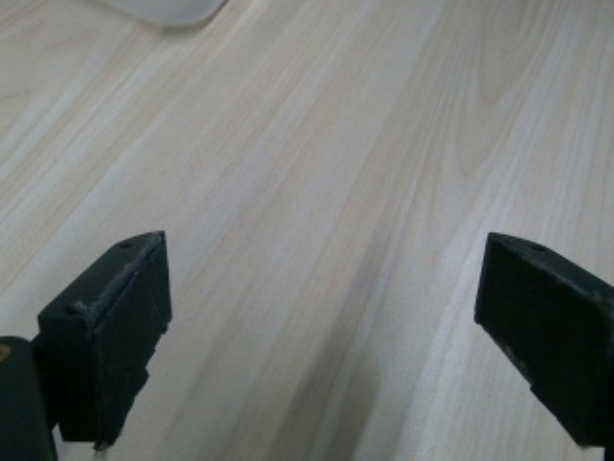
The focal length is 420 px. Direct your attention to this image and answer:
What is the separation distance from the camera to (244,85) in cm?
17.5

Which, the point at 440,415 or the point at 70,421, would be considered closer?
the point at 70,421

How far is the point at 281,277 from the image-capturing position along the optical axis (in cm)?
14.2

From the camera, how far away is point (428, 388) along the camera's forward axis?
0.134 meters

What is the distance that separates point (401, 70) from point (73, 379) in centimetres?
17.9

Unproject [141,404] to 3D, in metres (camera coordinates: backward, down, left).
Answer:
(-0.119, 0.051, 0.049)

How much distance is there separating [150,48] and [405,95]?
0.113m

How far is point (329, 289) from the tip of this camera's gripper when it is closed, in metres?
0.032

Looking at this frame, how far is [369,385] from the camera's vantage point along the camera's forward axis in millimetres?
132

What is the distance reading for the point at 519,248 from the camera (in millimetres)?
73

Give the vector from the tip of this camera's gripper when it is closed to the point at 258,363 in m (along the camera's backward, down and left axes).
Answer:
(-0.015, 0.034, 0.020)

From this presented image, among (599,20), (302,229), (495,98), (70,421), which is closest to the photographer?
(70,421)

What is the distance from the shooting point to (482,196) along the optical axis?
6.63 inches

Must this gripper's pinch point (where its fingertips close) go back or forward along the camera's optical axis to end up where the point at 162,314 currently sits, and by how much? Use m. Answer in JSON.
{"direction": "back", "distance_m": 0.023}

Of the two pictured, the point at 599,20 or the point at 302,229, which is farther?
the point at 599,20

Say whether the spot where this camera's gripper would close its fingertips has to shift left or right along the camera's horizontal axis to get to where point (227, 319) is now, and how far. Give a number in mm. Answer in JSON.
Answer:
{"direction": "left", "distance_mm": 30}

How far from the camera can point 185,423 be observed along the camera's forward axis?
0.391ft

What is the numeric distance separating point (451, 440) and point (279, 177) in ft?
0.344

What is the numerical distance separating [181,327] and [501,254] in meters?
0.096

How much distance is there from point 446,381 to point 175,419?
8.5cm

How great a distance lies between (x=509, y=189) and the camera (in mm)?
172

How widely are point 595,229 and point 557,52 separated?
99 mm

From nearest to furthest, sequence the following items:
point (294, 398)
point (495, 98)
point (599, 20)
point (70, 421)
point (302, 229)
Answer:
point (70, 421) → point (294, 398) → point (302, 229) → point (495, 98) → point (599, 20)

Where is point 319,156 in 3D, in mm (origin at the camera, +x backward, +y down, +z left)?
(-165, -29, -5)

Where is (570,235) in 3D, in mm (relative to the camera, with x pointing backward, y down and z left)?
(-167, 2, -103)

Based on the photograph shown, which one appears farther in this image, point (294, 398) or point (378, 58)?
point (378, 58)

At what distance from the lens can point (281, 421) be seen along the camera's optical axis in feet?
0.405
